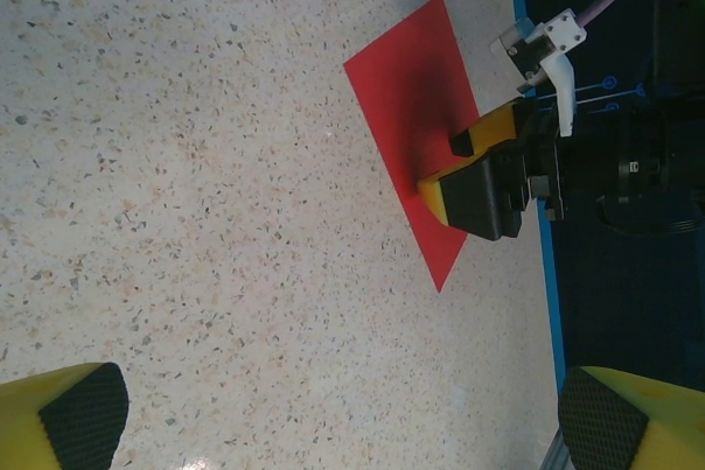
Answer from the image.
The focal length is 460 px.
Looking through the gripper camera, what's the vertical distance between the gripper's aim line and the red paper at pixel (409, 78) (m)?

Up: 0.010 m.

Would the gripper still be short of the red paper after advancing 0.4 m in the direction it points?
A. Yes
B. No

B

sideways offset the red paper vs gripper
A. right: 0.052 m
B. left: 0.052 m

A

